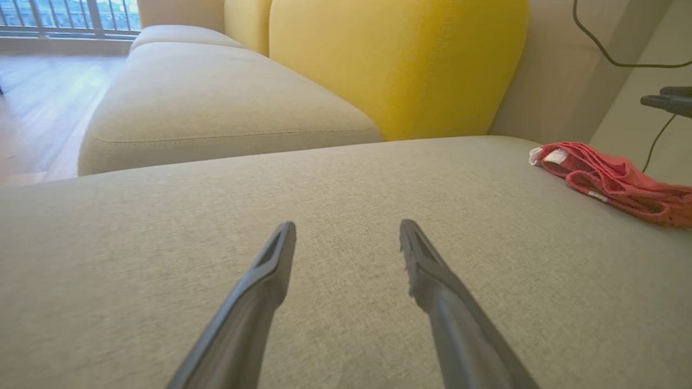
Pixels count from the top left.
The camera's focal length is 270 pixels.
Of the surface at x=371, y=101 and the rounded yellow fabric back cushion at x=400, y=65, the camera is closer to the rounded yellow fabric back cushion at x=400, y=65.
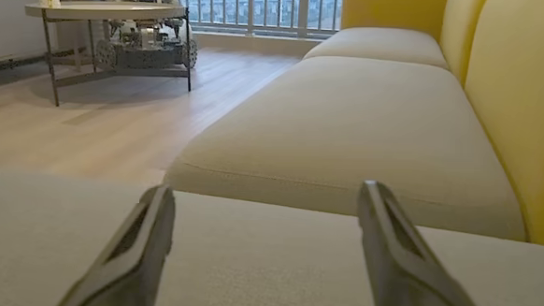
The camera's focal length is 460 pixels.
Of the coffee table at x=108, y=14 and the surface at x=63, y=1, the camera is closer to the coffee table at x=108, y=14.
